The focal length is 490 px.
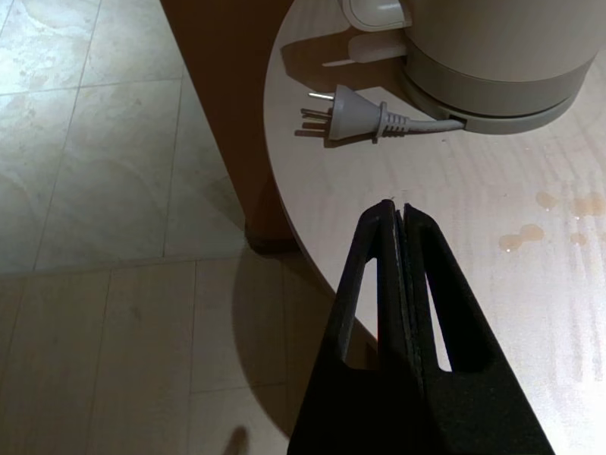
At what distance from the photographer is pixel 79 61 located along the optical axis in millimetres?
1510

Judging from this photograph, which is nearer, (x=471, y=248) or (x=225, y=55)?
(x=471, y=248)

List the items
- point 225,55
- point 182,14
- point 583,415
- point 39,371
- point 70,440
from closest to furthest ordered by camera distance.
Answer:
1. point 583,415
2. point 182,14
3. point 225,55
4. point 70,440
5. point 39,371

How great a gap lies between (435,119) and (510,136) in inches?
2.13

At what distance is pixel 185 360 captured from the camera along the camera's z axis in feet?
3.44

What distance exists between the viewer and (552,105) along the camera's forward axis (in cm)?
32.7

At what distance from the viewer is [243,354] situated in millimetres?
1043

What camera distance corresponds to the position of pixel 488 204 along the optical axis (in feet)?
1.03

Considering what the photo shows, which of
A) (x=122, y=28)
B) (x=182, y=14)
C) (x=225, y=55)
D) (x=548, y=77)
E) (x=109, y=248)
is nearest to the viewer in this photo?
(x=548, y=77)

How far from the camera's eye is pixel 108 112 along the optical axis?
1403 millimetres

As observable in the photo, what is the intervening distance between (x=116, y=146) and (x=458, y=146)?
1.17 m

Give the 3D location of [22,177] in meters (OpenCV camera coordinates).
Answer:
(-0.698, -0.126, 1.325)

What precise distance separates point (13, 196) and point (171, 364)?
622 mm

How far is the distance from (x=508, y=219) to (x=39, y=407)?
105.0cm

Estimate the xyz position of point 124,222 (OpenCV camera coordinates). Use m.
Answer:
(-0.415, -0.013, 1.226)

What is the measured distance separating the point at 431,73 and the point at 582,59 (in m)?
0.09

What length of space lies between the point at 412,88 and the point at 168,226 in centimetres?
94.5

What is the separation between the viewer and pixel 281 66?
40.0cm

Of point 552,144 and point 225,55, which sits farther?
point 225,55

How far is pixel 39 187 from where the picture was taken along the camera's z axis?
1.30 metres

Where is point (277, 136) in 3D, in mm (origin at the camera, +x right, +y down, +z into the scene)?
(-16, -66, 364)

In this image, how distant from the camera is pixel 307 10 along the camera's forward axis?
1.401 feet

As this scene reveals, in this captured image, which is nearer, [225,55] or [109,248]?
[225,55]
